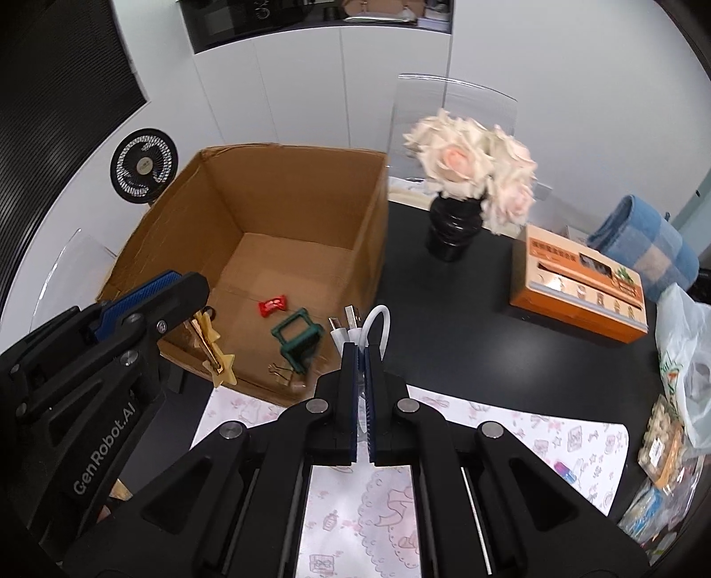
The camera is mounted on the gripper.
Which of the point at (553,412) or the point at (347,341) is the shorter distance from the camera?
point at (347,341)
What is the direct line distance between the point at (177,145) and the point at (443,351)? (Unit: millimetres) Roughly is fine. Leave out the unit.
1630
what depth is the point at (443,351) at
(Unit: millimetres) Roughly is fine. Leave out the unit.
394
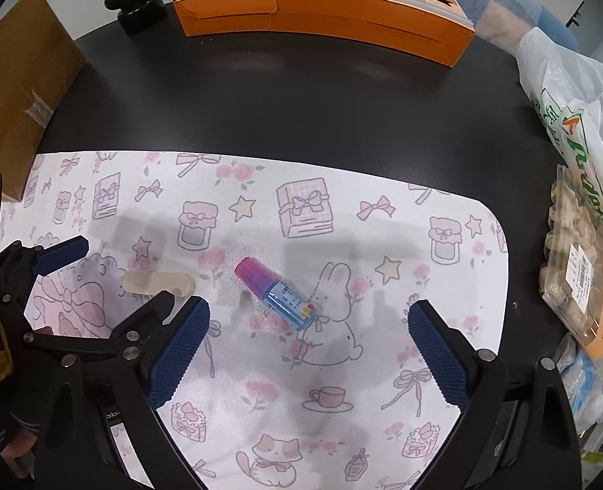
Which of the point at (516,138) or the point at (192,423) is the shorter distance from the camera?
point at (192,423)
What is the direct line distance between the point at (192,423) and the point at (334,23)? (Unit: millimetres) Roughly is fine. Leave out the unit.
396
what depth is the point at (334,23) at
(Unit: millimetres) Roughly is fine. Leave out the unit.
191
